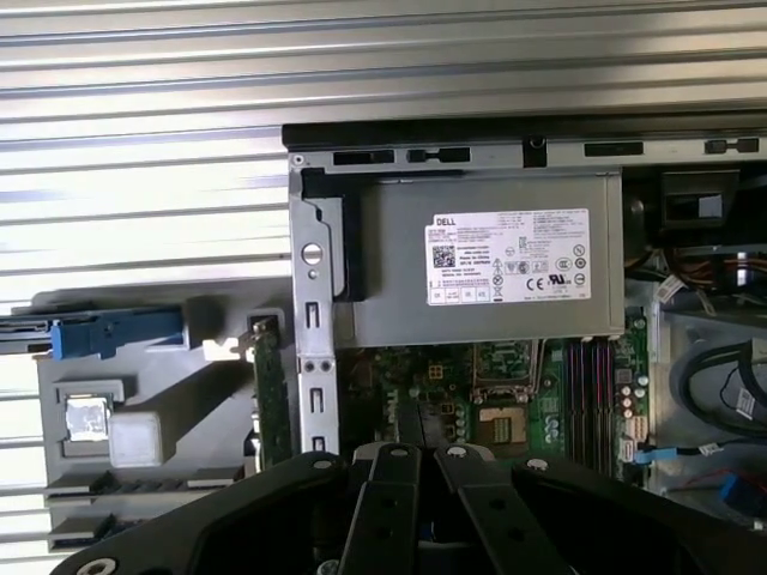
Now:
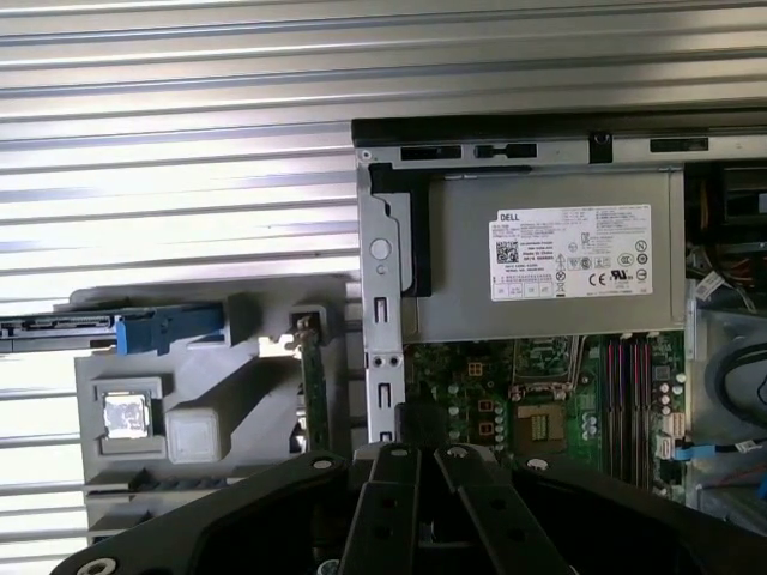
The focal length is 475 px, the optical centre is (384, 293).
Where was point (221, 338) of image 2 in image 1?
[180, 341]
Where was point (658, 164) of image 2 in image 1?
[595, 169]
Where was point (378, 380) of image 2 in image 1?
[310, 385]
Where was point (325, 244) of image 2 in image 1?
[287, 247]
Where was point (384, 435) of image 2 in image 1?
[316, 439]
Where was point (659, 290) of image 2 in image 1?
[598, 295]
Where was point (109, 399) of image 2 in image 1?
[71, 402]
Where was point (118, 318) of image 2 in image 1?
[56, 322]
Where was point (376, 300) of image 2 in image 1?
[308, 304]
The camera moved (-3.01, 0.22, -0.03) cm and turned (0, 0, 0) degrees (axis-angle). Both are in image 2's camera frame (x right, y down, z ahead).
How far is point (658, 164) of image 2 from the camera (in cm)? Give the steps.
In image 1: (595, 169)
Lens distortion: small
Corrected for the turn = (595, 169) rotated by (0, 0, 0) degrees = (595, 169)
Disparity in x = 595 - 658 = -63 px
Pixels from centre = 595 - 384 = 211 px
Depth = (focal length * move right - pixels from centre * move ahead) / disparity = (475 * (-3.01) - 211 * (-0.03)) / (-63) = (-1429.75 - (-6.33)) / (-63) = -1423.42 / (-63) = 22.6 cm
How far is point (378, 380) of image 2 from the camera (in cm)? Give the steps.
In image 1: (310, 385)
Lens distortion: small
Corrected for the turn = (310, 385) rotated by (0, 0, 0) degrees = (310, 385)
Disparity in x = 310 - 378 = -68 px
Pixels from centre = 310 - 384 = -74 px
Depth = (focal length * move right - pixels from centre * move ahead) / disparity = (475 * (-3.01) - (-74) * (-0.03)) / (-68) = (-1429.75 - 2.22) / (-68) = -1431.97 / (-68) = 21.1 cm
